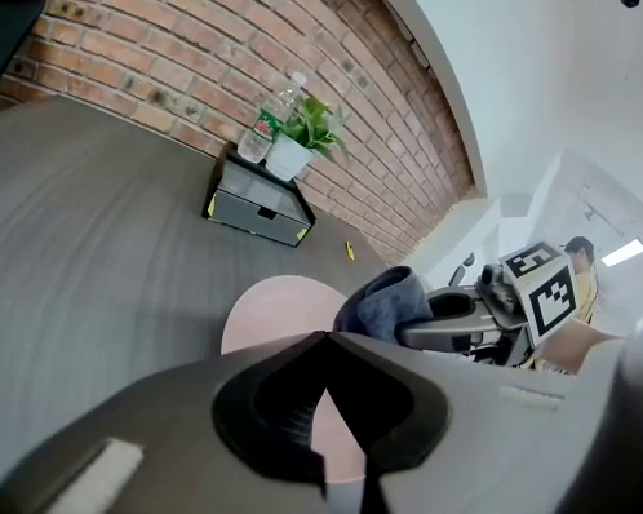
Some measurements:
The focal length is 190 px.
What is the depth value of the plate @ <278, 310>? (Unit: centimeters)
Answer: 25.5 centimetres
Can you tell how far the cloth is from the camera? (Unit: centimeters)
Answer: 18.3 centimetres
